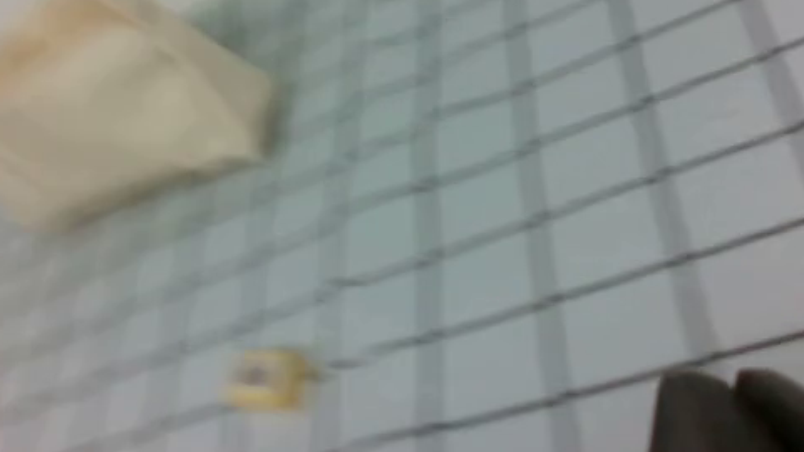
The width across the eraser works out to 2.7 cm.
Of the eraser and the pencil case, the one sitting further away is the pencil case.
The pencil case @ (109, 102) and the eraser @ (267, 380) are 19.8 cm apart.
